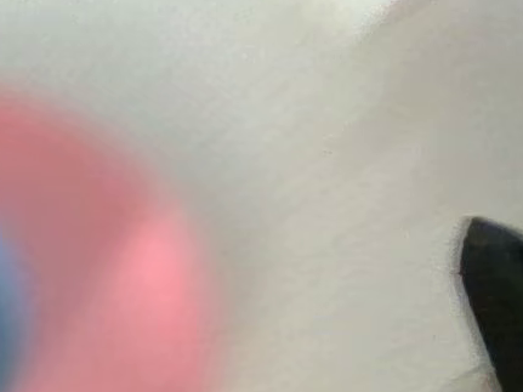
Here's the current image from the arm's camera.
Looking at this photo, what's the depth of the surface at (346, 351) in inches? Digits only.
12.8

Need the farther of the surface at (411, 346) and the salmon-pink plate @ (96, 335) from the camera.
surface at (411, 346)

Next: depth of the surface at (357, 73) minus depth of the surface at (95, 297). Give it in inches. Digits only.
4.2

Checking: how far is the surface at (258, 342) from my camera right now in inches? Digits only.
12.4

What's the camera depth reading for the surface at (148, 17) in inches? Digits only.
14.9

